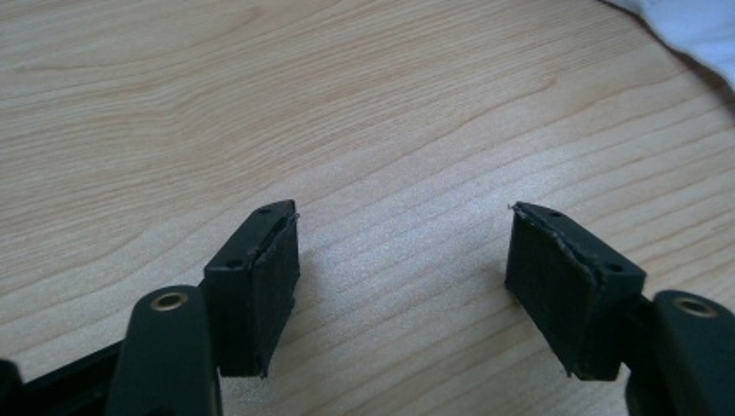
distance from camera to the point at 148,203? About 0.119m.
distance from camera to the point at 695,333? About 0.054m.
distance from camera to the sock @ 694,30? About 0.158m.
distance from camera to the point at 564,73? About 0.149m.
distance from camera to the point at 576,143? About 0.131m.
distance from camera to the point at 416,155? About 0.129m.
